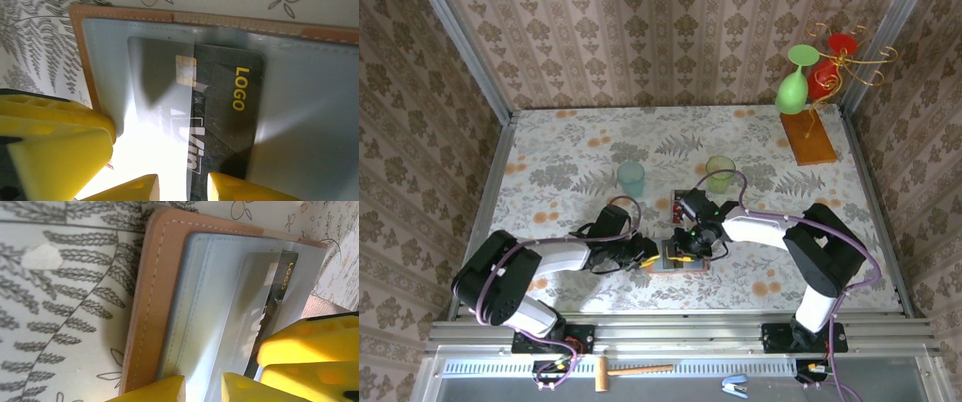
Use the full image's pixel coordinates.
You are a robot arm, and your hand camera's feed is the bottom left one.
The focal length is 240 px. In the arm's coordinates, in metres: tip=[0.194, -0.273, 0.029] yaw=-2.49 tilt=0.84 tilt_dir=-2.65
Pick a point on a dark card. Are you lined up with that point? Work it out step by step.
Dark card: at (280, 281)
Spot straight below the gripper: (190, 375)
Offset right in the image ≈ 0.068 m
Offset up in the image ≈ 0.016 m
Image right, in the arm's axes = (cos(yaw), sin(yaw)) = (cos(-2.49), sin(-2.49)) = (-0.795, -0.606)
Image up, in the arm's axes = (-sin(yaw), cos(yaw)) = (0.606, -0.795)
Move = offset right × image right + offset up × image up = 0.068 × (-0.795, -0.606) + 0.016 × (0.606, -0.795) = (-0.044, -0.054) m
New position = tip + move = (0.194, -0.273) + (-0.044, -0.054) = (0.150, -0.327) m
Distance to move = √((-0.044)² + (-0.054)²) = 0.070 m
Lined up (within 0.02 m)? 0.070 ≥ 0.02, so no
